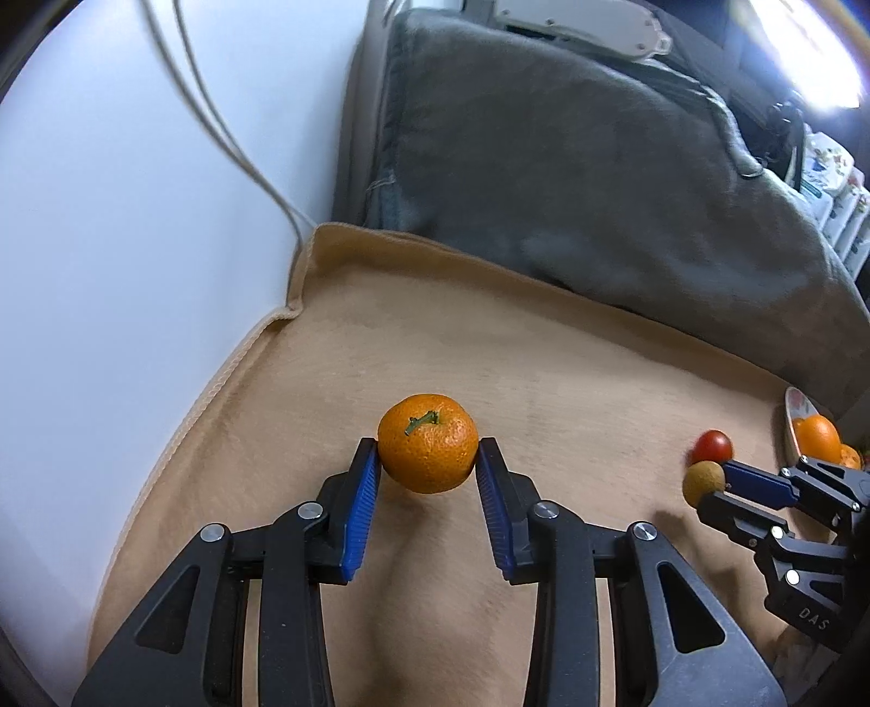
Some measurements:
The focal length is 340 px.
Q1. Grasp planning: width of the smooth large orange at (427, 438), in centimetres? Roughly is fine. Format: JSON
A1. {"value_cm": 3}

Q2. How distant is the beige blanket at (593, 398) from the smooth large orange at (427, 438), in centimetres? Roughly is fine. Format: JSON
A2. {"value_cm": 13}

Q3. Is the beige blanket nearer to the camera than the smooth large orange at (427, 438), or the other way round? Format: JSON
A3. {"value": "smooth large orange"}

